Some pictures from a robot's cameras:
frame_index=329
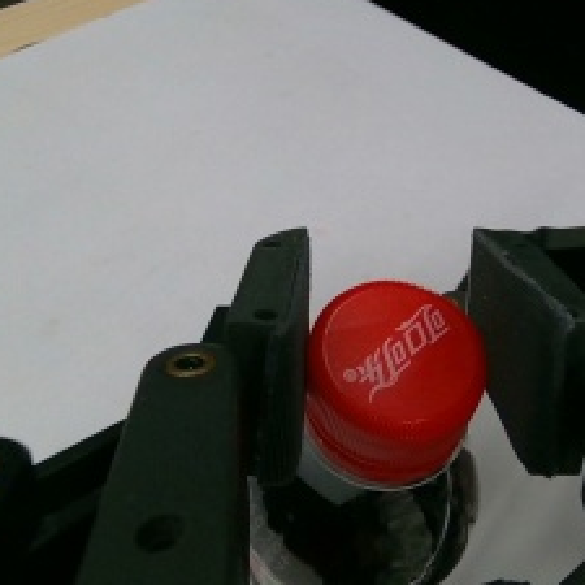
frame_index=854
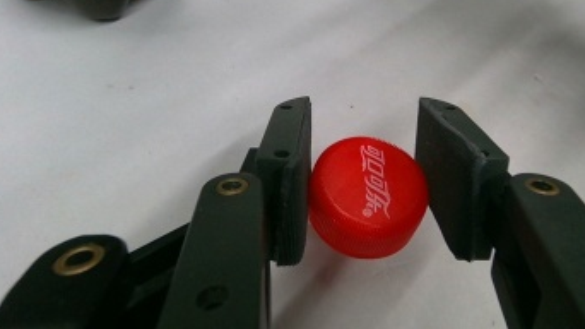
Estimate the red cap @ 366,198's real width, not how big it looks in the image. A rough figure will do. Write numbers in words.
Three centimetres.
